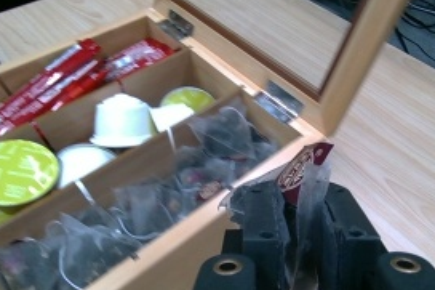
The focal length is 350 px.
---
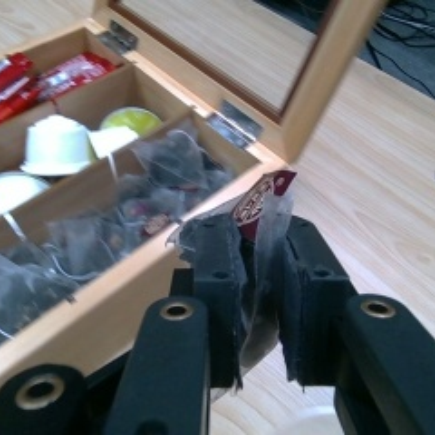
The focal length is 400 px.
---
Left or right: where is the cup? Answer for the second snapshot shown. left
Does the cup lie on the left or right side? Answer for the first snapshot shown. left
